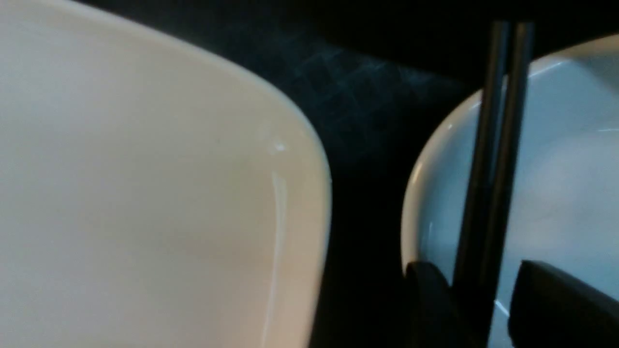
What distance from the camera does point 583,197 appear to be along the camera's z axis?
144 mm

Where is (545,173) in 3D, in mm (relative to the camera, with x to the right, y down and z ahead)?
(74, -3, 144)

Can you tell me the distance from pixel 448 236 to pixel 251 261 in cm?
6.3

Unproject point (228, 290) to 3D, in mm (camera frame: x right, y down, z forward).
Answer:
(-29, 35, 141)

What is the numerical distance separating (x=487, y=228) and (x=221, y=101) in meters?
0.09

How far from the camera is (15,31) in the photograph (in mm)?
125

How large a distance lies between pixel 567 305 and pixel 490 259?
1.19 inches

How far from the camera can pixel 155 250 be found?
0.455ft

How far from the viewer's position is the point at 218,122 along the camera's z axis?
134mm

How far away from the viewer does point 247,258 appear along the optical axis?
5.47 inches

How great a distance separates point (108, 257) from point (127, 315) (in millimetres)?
20

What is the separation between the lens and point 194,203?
13.7 centimetres

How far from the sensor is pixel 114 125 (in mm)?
132

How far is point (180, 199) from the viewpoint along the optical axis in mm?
136

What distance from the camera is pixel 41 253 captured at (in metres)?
0.14

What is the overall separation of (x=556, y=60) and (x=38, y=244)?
168 millimetres

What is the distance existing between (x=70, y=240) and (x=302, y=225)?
0.07 m

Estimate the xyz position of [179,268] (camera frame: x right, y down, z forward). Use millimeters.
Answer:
(-44, 28, 140)
